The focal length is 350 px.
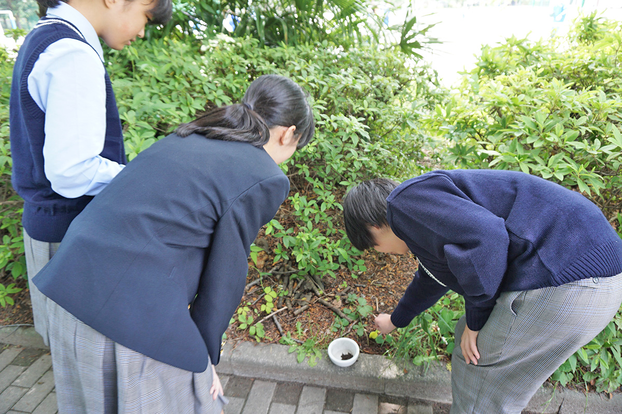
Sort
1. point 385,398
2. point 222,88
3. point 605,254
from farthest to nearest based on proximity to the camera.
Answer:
1. point 222,88
2. point 385,398
3. point 605,254

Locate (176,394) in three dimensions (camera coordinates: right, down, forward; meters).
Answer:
(-0.46, 0.64, 1.21)

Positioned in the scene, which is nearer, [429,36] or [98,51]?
[98,51]

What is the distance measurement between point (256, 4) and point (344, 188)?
1.70 meters

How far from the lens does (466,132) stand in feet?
6.41

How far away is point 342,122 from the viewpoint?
2.25m

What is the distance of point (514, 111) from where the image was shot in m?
1.87

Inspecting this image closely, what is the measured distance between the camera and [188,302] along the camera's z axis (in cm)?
117

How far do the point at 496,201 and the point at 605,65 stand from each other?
5.21ft

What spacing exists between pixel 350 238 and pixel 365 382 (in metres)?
0.92

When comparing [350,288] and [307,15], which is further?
[307,15]

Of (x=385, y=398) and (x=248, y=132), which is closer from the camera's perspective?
(x=248, y=132)

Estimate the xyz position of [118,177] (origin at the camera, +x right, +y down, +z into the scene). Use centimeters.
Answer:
(-57, -9, 104)

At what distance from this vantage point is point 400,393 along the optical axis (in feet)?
6.40

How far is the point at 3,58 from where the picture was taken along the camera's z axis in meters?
2.46

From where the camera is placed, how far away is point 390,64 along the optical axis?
2881mm

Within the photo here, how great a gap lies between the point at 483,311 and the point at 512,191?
47 centimetres

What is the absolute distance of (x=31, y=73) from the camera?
1.03 meters

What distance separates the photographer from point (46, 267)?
1.00m

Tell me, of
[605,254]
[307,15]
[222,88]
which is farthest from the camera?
[307,15]

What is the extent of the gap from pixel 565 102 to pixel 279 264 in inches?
77.8

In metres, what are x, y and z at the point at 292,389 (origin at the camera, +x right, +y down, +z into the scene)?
(-0.10, 1.03, 2.00)

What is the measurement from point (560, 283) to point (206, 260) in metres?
1.13
